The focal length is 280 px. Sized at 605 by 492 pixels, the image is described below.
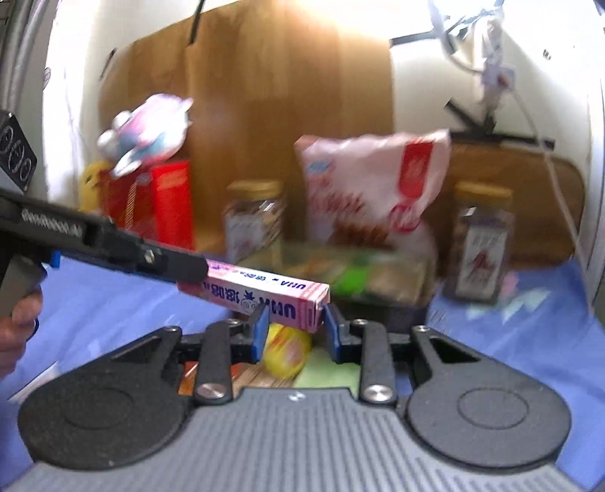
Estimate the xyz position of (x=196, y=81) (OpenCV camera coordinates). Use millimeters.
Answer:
(-204, -331, 473)

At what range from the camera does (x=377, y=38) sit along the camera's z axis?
14.05 inches

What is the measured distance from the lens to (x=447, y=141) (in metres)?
0.337

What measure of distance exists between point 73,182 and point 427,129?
36.58 inches

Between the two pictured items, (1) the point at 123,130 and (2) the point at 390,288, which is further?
(1) the point at 123,130

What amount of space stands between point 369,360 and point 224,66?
0.551m

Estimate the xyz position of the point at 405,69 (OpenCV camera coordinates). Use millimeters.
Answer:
(175, -286, 367)

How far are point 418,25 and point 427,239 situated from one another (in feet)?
1.183

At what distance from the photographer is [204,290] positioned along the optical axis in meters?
0.201

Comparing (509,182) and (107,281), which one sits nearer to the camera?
(509,182)

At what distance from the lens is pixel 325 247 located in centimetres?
36.2

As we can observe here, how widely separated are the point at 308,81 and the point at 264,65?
0.091 meters

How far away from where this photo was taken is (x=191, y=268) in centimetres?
20.1

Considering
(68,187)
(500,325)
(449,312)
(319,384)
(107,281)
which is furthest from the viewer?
(68,187)

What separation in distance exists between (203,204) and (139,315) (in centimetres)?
29.6

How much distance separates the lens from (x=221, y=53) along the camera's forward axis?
1.436 feet

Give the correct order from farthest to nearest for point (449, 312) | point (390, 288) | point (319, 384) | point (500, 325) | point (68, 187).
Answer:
point (68, 187), point (449, 312), point (500, 325), point (390, 288), point (319, 384)

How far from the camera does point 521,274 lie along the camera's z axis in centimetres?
36.4

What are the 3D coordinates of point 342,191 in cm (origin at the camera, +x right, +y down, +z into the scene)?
(6.5, -7.6, 39.2)

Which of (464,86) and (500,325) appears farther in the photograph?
(464,86)

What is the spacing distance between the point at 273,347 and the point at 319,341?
0.052 m

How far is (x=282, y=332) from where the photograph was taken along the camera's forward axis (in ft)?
0.759

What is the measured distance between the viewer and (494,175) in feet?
1.149
